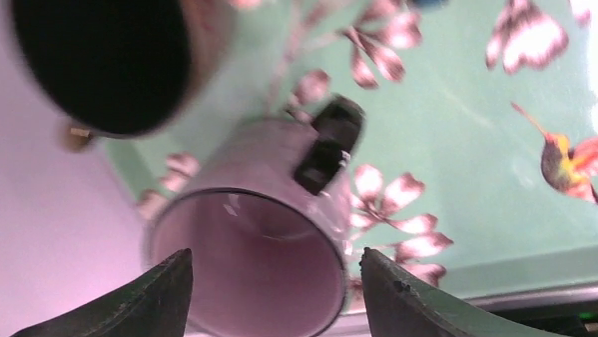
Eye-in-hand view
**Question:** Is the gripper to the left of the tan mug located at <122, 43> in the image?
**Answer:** no

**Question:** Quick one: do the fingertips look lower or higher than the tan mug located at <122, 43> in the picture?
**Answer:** lower

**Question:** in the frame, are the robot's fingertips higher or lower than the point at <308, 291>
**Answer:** higher

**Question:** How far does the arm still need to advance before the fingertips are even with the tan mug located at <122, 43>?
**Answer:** 5.5 centimetres

